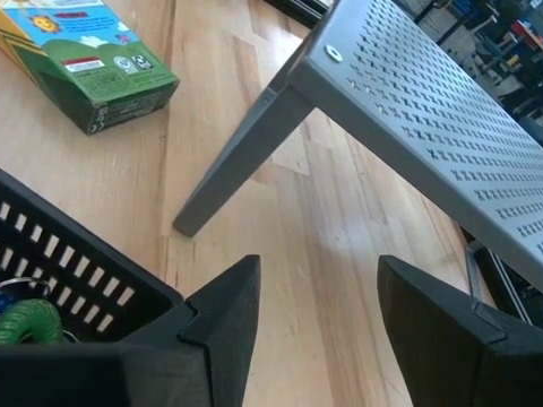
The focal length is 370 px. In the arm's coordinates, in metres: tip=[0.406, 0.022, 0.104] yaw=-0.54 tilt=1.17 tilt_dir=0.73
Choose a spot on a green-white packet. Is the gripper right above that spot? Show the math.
Green-white packet: at (80, 62)
Spot straight below the gripper: (178, 371)
Error right in the picture: about -0.106 m
Error up in the picture: about 0.149 m
Picture right, in the arm's axes = (cos(yaw), sin(yaw)) = (cos(-0.54), sin(-0.54)) = (0.858, -0.514)
Picture up, in the arm's axes = (-sin(yaw), cos(yaw)) = (0.514, 0.858)
Move = error right * picture right + error up * picture up = -0.106 * (0.858, -0.514) + 0.149 * (0.514, 0.858) = (-0.014, 0.182) m
New position = tip + move = (0.406, 0.022) + (-0.014, 0.182) = (0.392, 0.204) m
Length of the move = sqrt((-0.014)^2 + 0.182^2) = 0.183 m
Lined up (within 0.02 m)? 0.183 >= 0.02, so no
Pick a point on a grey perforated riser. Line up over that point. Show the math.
Grey perforated riser: at (464, 170)
Spot straight below the gripper: (178, 371)
Error right in the picture: about 0.079 m
Error up in the picture: about 0.074 m
Picture right, in the arm's axes = (cos(yaw), sin(yaw)) = (cos(-0.54), sin(-0.54)) = (0.858, -0.514)
Picture up, in the arm's axes = (-sin(yaw), cos(yaw)) = (0.514, 0.858)
Move = error right * picture right + error up * picture up = 0.079 * (0.858, -0.514) + 0.074 * (0.514, 0.858) = (0.106, 0.023) m
New position = tip + move = (0.406, 0.022) + (0.106, 0.023) = (0.512, 0.045) m
Length of the move = sqrt(0.106^2 + 0.023^2) = 0.108 m
Lined up before the move (within 0.02 m)? 0.108 >= 0.02, so no
